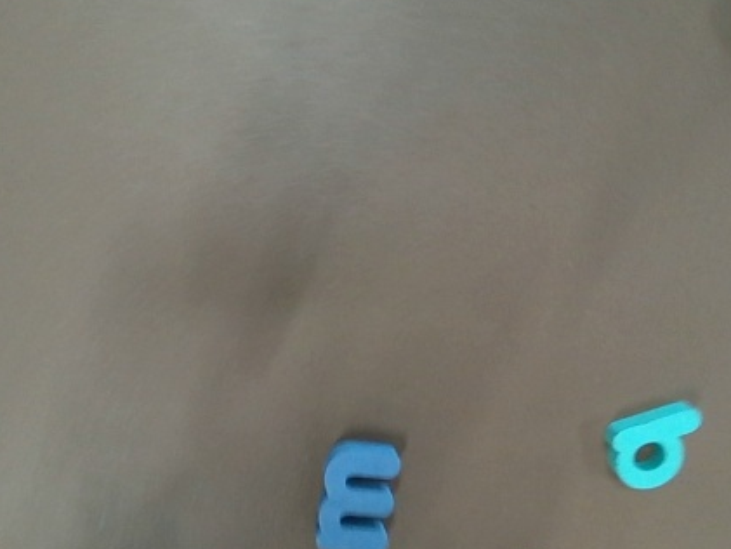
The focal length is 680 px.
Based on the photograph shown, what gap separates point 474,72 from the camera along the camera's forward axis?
208 mm

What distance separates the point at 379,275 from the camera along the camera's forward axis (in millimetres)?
213

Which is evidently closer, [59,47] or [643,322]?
[59,47]

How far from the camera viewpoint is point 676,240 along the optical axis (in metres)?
0.222

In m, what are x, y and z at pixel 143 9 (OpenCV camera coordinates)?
(-0.063, -0.075, 0.195)

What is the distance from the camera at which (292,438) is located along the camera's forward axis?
21.6cm

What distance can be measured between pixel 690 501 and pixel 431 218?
0.460 ft

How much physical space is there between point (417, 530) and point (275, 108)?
14.6 centimetres

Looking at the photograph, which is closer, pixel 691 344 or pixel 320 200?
pixel 320 200

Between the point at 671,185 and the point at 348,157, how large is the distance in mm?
105

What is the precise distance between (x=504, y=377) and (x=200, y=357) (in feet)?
0.325

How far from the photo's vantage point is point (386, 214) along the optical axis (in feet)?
0.690

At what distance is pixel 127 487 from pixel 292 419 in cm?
5.7

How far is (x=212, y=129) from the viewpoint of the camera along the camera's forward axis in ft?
0.660

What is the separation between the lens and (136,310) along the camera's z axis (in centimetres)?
20.5

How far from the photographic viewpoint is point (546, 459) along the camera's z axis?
0.228 meters

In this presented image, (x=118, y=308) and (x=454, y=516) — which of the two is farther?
(x=454, y=516)

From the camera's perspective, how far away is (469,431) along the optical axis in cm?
22.3

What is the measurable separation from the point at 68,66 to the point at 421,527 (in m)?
0.182

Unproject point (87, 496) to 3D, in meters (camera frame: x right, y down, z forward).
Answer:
(-0.089, 0.071, 0.211)

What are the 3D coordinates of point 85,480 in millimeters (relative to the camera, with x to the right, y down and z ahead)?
(-90, 66, 210)
